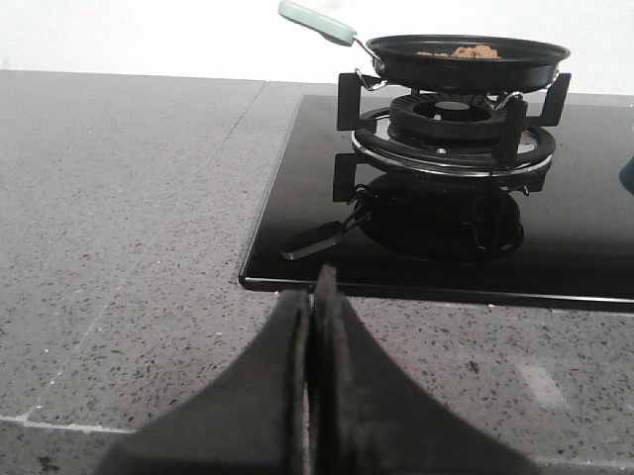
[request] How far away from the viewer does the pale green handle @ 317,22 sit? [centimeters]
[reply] 38 cm
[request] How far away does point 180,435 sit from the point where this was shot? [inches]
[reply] 2 in
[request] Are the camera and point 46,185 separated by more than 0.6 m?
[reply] No
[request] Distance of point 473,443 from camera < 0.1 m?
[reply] Yes
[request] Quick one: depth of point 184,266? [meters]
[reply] 0.27 m
